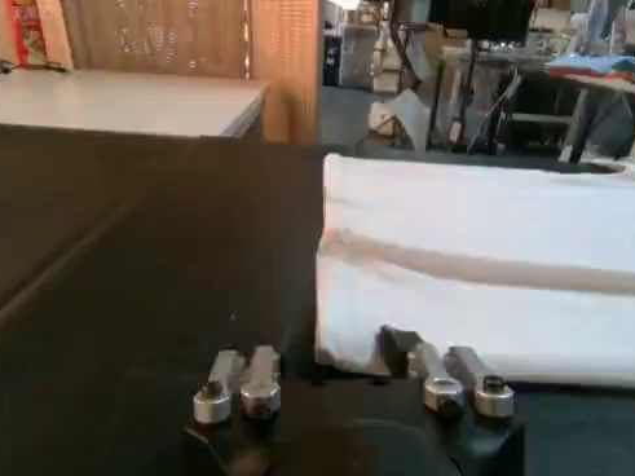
Between the T-shirt at [529, 267] and pixel [503, 120], what's the distance? Round it. Reply in plain English. ~167 in
Which is closer: pixel [79, 330], the T-shirt at [529, 267]? Reply in plain English. Pixel [79, 330] is nearer the lens.
Going by depth from the camera, is pixel [503, 120] the nearer one relative to pixel [582, 76]? Return a boolean. false
What's the spatial distance between pixel [210, 25] and pixel [582, 76]? Round it. Reply in plain English. Around 58 in.
